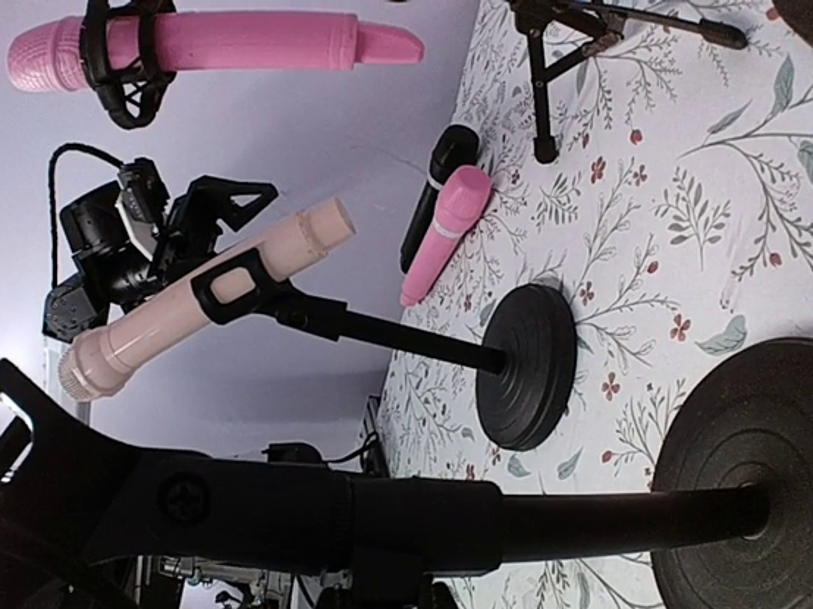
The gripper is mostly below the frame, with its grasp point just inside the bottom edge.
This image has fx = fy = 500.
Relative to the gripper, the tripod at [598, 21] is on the right.
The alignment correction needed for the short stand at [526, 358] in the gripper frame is 9 centimeters right and 5 centimeters down.
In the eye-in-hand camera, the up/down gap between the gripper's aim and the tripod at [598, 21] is 16 centimeters up.
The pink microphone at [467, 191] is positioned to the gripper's right.
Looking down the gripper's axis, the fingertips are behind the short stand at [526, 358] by 21 centimeters.
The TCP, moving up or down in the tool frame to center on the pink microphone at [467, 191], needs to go 3 centimeters up.
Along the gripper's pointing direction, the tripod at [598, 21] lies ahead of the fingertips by 23 centimeters.
